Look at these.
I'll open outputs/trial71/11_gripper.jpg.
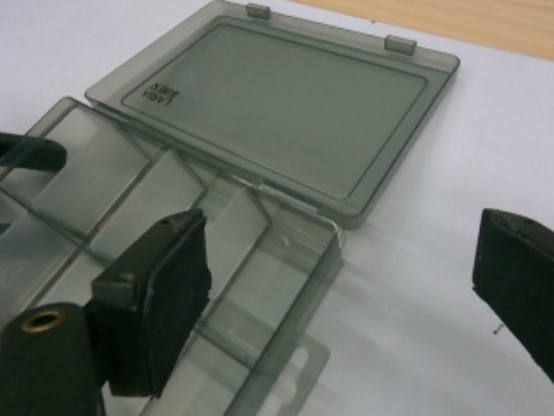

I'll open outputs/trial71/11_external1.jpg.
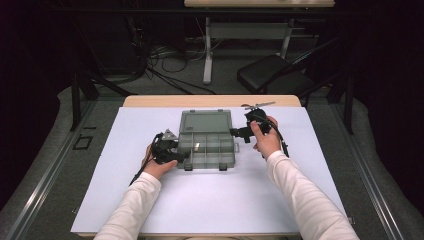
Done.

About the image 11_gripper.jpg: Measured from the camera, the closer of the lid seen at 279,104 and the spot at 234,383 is the spot at 234,383.
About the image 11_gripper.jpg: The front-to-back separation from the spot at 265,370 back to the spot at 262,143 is 95 mm.
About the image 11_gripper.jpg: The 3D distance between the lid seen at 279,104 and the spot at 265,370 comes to 165 mm.
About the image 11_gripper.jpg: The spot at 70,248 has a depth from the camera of 227 mm.
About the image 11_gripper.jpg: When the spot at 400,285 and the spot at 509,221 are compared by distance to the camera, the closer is the spot at 509,221.
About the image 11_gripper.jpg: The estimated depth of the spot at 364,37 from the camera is 252 mm.
